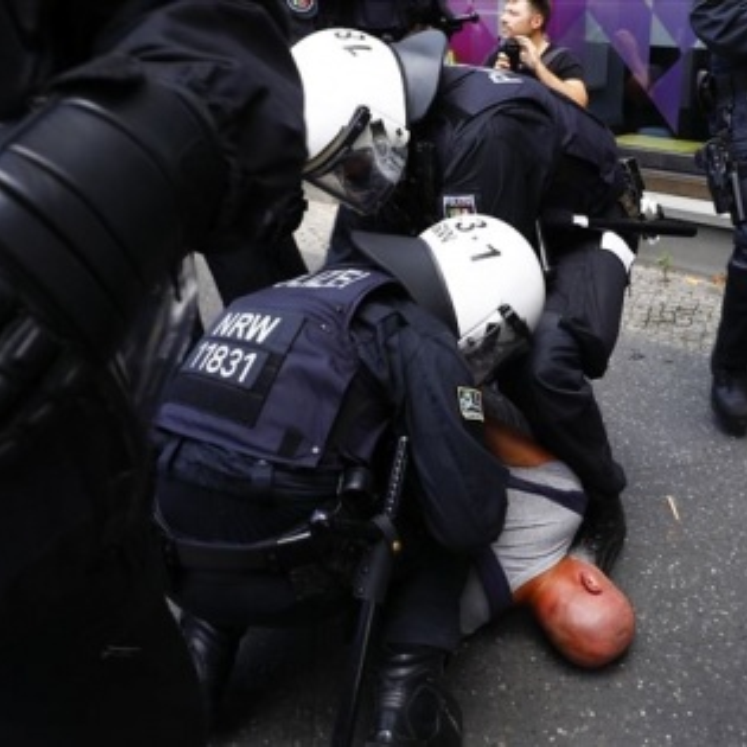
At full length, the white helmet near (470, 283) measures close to 0.35 metres.
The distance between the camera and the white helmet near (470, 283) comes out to 2.11 metres.
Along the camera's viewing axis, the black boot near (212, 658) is 1.98 metres out.
